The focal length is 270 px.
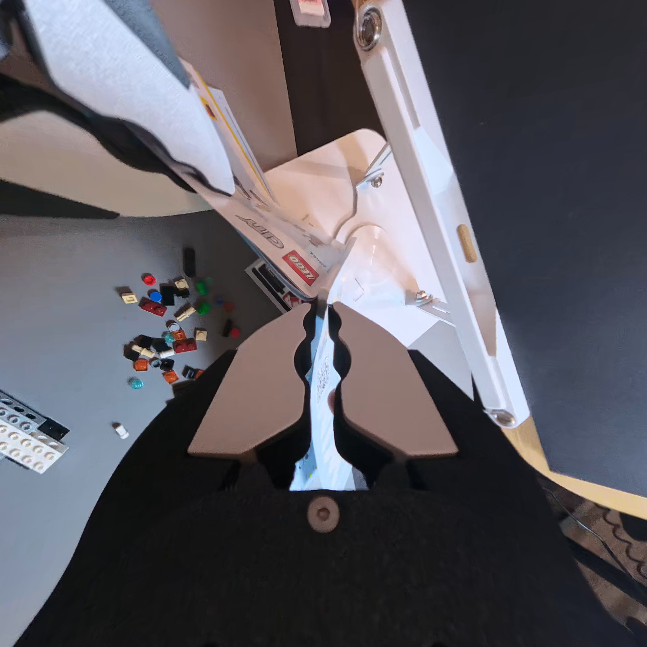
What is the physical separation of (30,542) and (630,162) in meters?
0.386

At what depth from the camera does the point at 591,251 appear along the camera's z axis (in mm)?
100

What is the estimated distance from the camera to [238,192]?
0.162m

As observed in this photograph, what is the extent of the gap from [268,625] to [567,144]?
148 millimetres

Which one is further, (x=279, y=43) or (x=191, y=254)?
(x=279, y=43)

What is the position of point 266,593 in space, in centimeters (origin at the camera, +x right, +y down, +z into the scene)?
(-0.9, 4.0, 4.1)

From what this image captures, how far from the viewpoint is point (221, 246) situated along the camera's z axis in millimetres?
235

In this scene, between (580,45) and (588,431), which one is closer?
(580,45)

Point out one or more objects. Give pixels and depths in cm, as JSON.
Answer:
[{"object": "booklet", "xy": [280, 252], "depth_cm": 14.4}]

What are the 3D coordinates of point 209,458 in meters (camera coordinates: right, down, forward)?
(-0.026, 0.031, 0.062)

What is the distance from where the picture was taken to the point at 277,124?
24.9 cm

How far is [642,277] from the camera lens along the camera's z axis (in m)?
0.094

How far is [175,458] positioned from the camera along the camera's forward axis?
6.2 centimetres

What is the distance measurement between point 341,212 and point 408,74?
0.554 feet

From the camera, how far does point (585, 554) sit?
151.5 centimetres

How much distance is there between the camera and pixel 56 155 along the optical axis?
9.1cm

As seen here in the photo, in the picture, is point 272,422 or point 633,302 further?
point 633,302

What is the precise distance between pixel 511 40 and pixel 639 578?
10.232ft
